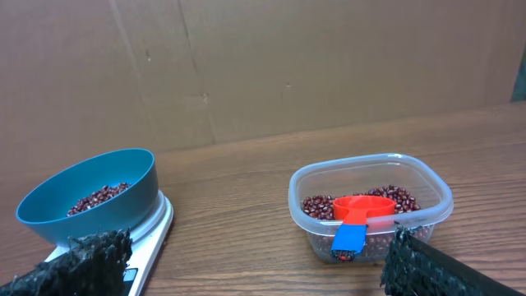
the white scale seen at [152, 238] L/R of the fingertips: left
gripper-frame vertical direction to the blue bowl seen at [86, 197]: down
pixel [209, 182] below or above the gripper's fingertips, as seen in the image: above
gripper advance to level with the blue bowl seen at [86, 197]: 0.267 metres
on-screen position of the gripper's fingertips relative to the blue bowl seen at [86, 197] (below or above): below
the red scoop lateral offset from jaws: right by 0.095 metres
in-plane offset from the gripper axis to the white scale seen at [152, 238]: left by 0.143 metres, down by 0.183 metres
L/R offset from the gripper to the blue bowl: left by 0.272 metres
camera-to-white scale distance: 0.347 metres
